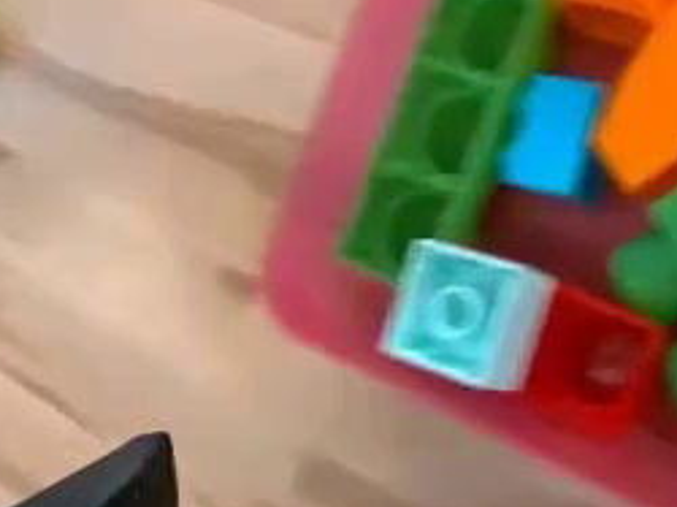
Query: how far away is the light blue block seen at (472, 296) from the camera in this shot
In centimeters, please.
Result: 22.4 centimeters
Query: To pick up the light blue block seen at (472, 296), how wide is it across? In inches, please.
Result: 1.5 inches
